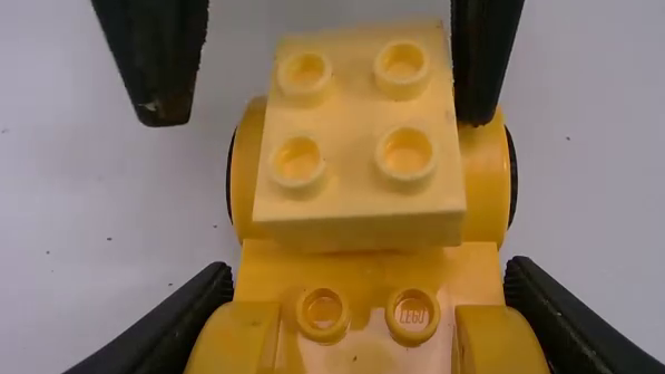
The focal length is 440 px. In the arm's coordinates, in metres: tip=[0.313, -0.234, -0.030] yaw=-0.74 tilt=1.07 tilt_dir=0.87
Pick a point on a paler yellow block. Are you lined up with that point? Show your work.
Paler yellow block: pixel (362, 140)
Spot straight below the gripper: (368, 285)
Gap right in the picture ≈ 0.003 m
Gap up in the picture ≈ 0.012 m
Picture right, in the arm's axes = (cos(yaw), sin(yaw)) = (cos(-0.74), sin(-0.74)) = (0.738, -0.674)
Picture up, in the arm's axes = (-sin(yaw), cos(yaw)) = (0.674, 0.738)
Move = gap right × picture right + gap up × picture up = 0.003 × (0.738, -0.674) + 0.012 × (0.674, 0.738) = (0.010, 0.007) m
Goal = tip + move = (0.313, -0.234) + (0.010, 0.007) = (0.323, -0.227) m
Distance to move = √(0.010² + 0.007²) = 0.012 m
Lined up (within 0.02 m)? 0.012 < 0.02, so yes
